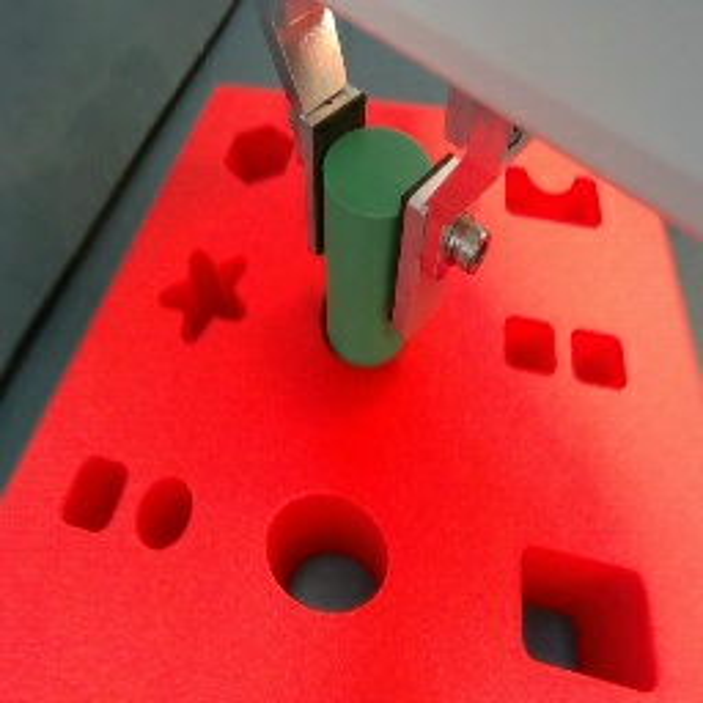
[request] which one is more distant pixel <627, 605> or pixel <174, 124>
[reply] pixel <174, 124>
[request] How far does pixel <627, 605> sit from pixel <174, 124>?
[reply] about 0.343 metres
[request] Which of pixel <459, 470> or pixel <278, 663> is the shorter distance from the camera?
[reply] pixel <278, 663>
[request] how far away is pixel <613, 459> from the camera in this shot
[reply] about 0.140 metres
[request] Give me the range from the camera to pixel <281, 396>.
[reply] about 0.154 metres
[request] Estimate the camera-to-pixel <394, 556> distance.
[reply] about 0.128 metres
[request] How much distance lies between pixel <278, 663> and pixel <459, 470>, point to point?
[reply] about 0.069 metres
